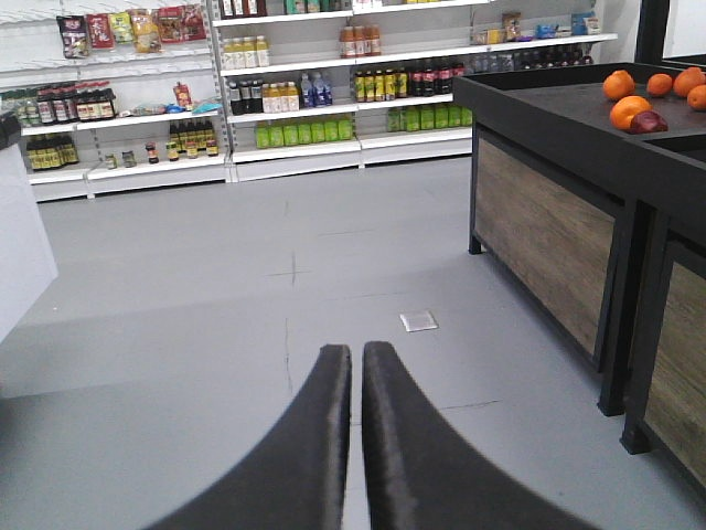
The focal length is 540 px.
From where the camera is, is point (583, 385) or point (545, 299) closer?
point (583, 385)

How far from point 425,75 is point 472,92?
196.2 centimetres

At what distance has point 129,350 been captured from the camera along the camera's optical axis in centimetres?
193.7

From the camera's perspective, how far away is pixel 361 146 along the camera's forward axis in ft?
12.746

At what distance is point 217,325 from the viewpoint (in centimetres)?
205.5

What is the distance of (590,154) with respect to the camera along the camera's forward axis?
4.167 feet

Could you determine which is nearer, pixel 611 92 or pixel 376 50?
pixel 611 92

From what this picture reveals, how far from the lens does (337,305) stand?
211.9 cm

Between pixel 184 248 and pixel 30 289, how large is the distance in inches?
47.53

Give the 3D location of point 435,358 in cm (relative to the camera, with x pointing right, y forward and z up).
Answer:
(26.8, 174.8, -35.3)

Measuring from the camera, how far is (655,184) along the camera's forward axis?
3.465ft

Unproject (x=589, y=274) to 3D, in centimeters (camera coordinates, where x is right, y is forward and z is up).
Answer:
(62.5, 144.1, -6.9)

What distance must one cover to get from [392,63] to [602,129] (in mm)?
2996

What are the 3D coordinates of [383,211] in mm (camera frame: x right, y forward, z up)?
(181, 3073, 205)

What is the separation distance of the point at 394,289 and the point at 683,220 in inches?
51.07

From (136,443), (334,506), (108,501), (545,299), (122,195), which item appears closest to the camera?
(334,506)

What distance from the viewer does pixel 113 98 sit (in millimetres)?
3780

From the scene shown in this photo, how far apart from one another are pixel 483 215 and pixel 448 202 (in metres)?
0.885

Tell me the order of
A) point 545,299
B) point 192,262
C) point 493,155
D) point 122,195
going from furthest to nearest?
point 122,195 > point 192,262 > point 493,155 > point 545,299

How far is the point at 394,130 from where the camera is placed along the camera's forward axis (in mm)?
4140

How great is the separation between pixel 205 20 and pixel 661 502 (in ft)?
12.222

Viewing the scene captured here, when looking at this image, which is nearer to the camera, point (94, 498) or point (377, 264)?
point (94, 498)

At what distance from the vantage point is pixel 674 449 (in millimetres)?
1152
